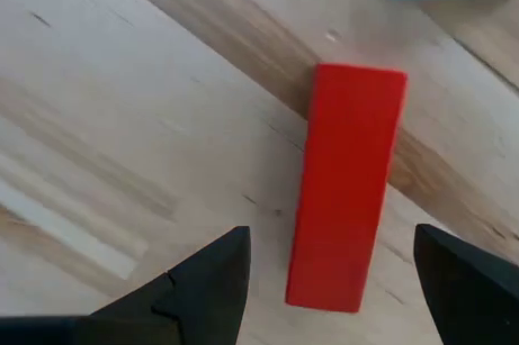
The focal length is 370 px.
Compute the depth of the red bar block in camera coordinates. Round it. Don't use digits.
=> Ten centimetres.
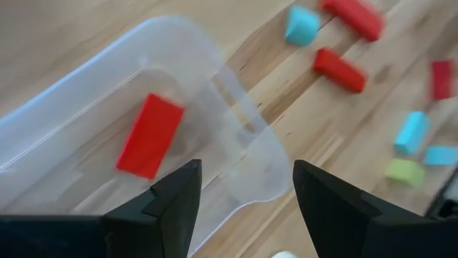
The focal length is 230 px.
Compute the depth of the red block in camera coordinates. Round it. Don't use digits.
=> Seventeen centimetres.
